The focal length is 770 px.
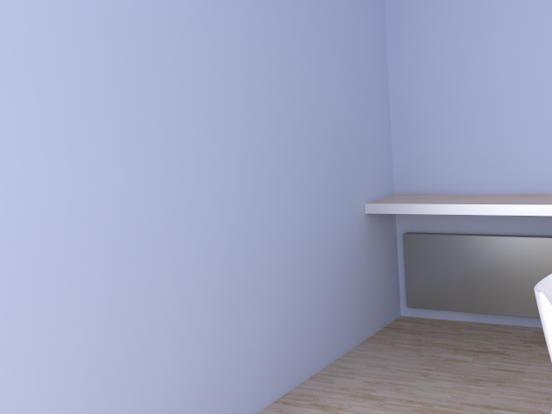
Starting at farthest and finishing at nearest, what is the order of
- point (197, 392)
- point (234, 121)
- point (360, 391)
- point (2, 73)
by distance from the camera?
1. point (360, 391)
2. point (234, 121)
3. point (197, 392)
4. point (2, 73)

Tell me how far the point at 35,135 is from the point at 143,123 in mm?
528

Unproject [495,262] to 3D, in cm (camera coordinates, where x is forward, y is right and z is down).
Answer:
(473, 137, 35)

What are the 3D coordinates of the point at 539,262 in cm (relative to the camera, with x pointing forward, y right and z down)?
(459, 159, 34)

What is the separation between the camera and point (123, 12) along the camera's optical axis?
2.95 m

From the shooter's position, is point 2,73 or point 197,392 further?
point 197,392

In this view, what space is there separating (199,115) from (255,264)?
2.63 feet

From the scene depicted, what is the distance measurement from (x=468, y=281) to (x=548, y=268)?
52 centimetres

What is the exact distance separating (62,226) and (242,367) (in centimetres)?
129

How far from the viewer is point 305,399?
3.86 metres

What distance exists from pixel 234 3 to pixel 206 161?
77cm

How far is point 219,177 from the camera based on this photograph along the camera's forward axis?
3468 mm

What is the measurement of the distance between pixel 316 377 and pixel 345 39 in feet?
6.38

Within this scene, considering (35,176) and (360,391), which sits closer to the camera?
(35,176)

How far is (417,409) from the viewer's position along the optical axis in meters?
3.63

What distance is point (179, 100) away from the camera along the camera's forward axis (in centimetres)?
323

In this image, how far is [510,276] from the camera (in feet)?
15.4

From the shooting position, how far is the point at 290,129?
398 cm

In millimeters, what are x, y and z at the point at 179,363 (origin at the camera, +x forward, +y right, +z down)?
(3246, -401, 655)

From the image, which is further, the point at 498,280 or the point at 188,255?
the point at 498,280

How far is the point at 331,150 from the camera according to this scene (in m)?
4.36

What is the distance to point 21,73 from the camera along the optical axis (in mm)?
2553

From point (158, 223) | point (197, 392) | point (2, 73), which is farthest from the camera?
point (197, 392)
